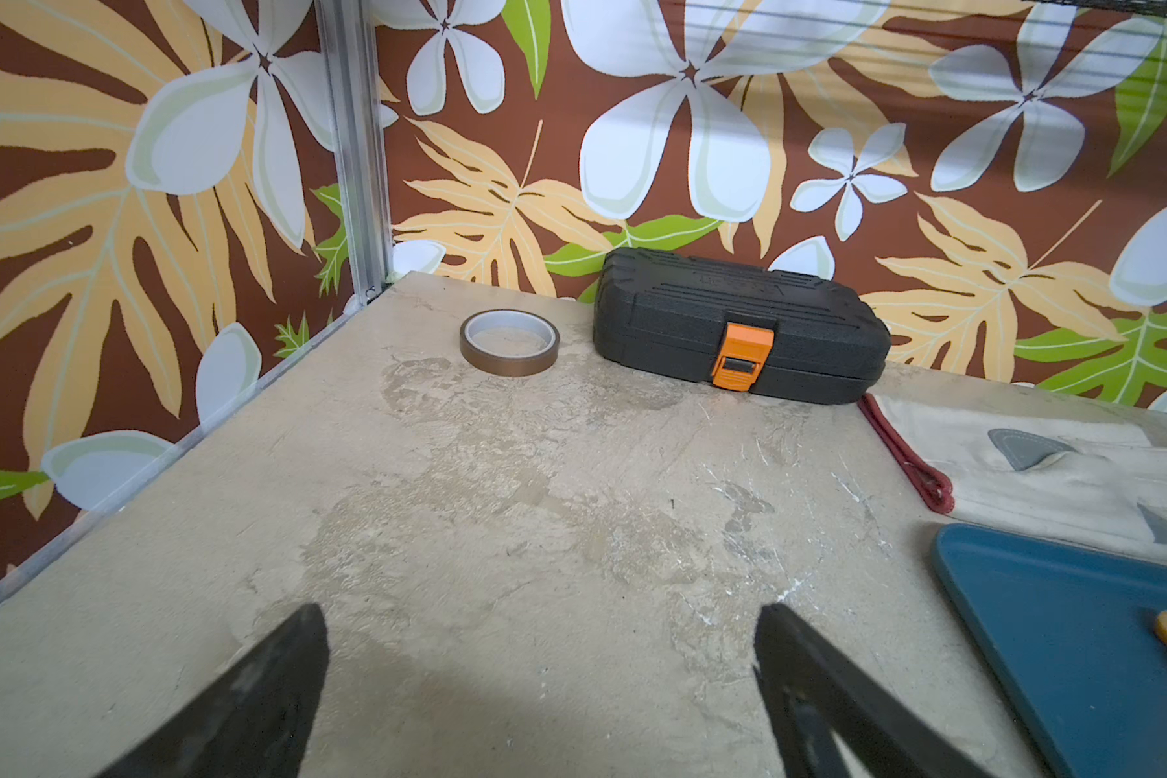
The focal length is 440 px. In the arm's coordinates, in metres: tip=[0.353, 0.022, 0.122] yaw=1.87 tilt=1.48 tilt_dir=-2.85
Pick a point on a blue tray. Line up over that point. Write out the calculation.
Blue tray: at (1058, 609)
Spot straight below the gripper: below the picture
Offset right in the picture ≈ 0.295 m
Offset up in the picture ≈ 0.086 m
Picture right, in the arm's axes = (cos(yaw), sin(yaw)) = (cos(1.87), sin(1.87)) = (-0.295, 0.956)
Picture up, in the arm's axes = (-sin(yaw), cos(yaw)) = (-0.956, -0.295)
Move = offset right * picture right + offset up * picture up = 0.295 * (-0.295, 0.956) + 0.086 * (-0.956, -0.295) = (-0.169, 0.257) m
Goal = tip + move = (0.353, 0.022) + (-0.169, 0.257) = (0.184, 0.279) m
Distance to move = sqrt((-0.169)^2 + 0.257^2) = 0.308 m
Already lined up (within 0.02 m)? 0.308 >= 0.02, so no
